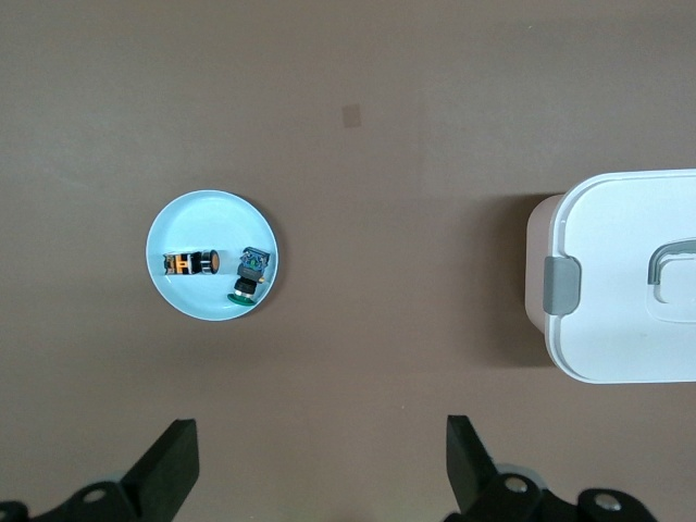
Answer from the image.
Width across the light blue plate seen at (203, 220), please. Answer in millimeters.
approx. 185 mm
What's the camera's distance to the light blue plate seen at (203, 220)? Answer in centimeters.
approx. 59.5 cm
